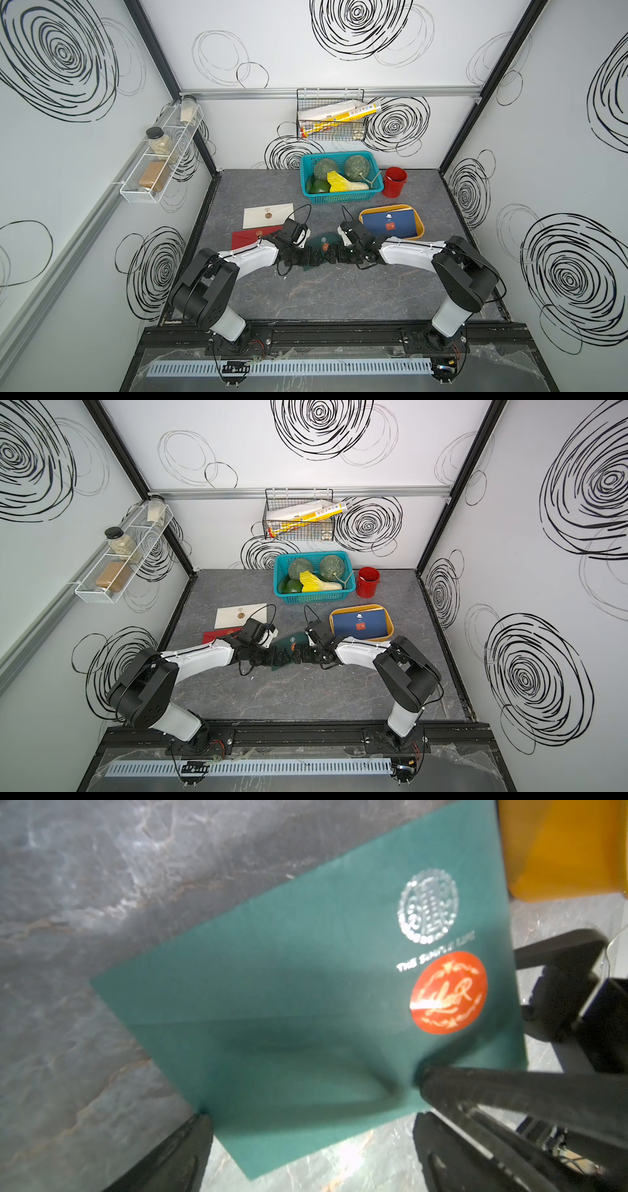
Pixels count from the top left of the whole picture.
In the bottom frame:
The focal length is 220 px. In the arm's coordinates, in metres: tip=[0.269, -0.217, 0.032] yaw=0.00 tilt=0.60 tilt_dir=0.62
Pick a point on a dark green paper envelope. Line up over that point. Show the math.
Dark green paper envelope: pixel (288, 1009)
Going straight down, the gripper lands at: (305, 1114)
Offset right in the picture: about -0.010 m
Offset up in the picture: about 0.047 m
Picture right, in the arm's axes = (cos(yaw), sin(yaw)) = (cos(0.00), sin(0.00)) = (1.000, 0.000)
Picture up, in the arm's axes = (-sin(yaw), cos(yaw)) = (0.000, 1.000)
Move = offset right * picture right + offset up * picture up = -0.010 * (1.000, 0.000) + 0.047 * (0.000, 1.000) = (-0.010, 0.047) m
Target = tip + move = (0.269, -0.217) + (-0.010, 0.047) = (0.259, -0.170) m
Length of the move = sqrt((-0.010)^2 + 0.047^2) = 0.048 m
Already lined up (within 0.02 m)? 0.048 >= 0.02, so no
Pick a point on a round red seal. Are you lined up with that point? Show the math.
Round red seal: pixel (448, 993)
Going straight down, the gripper lands at: (305, 1114)
Offset right in the picture: about 0.049 m
Offset up in the picture: about 0.052 m
Picture right, in the arm's axes = (cos(yaw), sin(yaw)) = (cos(0.00), sin(0.00)) = (1.000, 0.000)
Picture up, in the arm's axes = (-sin(yaw), cos(yaw)) = (0.000, 1.000)
Move = offset right * picture right + offset up * picture up = 0.049 * (1.000, 0.000) + 0.052 * (0.000, 1.000) = (0.049, 0.052) m
Target = tip + move = (0.269, -0.217) + (0.049, 0.052) = (0.318, -0.165) m
Length of the move = sqrt(0.049^2 + 0.052^2) = 0.071 m
Lined up (within 0.02 m)? 0.071 >= 0.02, so no
